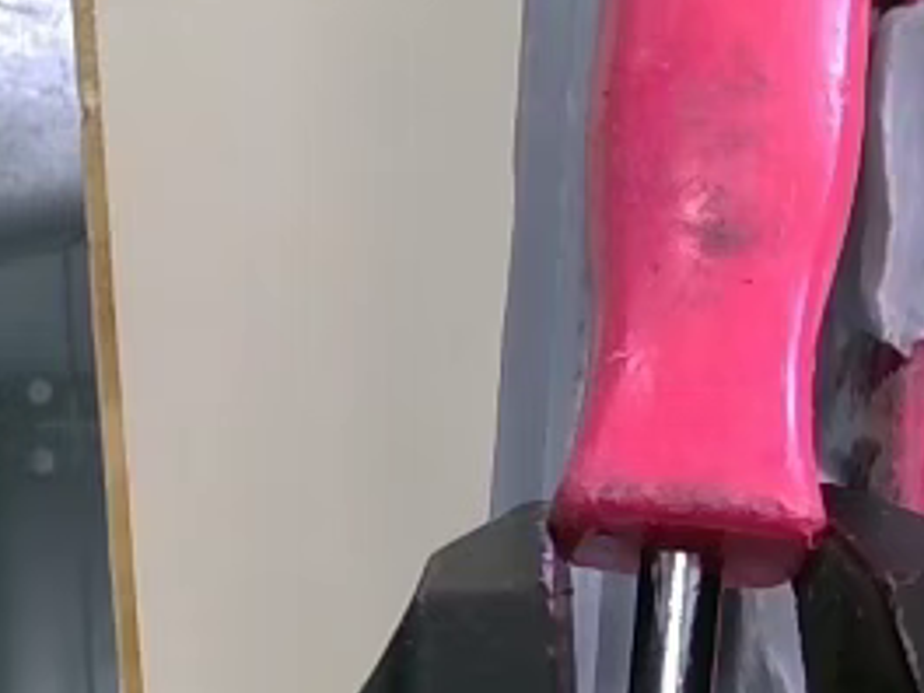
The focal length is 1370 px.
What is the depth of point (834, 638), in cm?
8.5
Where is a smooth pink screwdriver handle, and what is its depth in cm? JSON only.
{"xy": [722, 138], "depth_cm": 9.7}
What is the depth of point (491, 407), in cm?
14.1
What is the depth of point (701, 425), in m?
0.09
